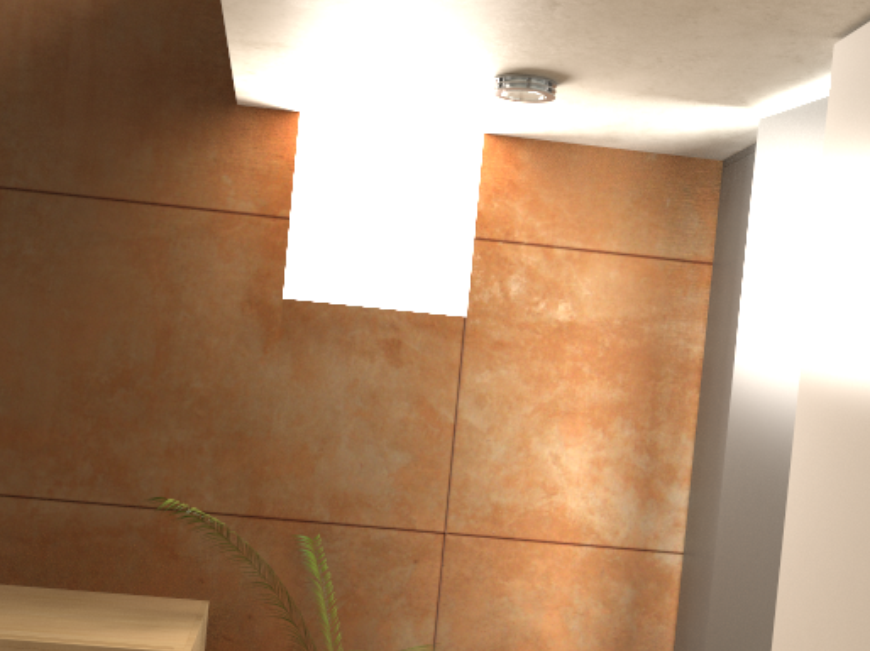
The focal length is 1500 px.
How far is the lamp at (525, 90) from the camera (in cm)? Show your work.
Opposite edges: (496, 86), (555, 90)
Physical span ≈ 16.2 cm
Span in pixels = √((555 - 496)² + (90 - 86)²) = 59 px
Distance = focal length × physical span / span in pixels = 1500 × 16.2 / 59 = 411.9 cm
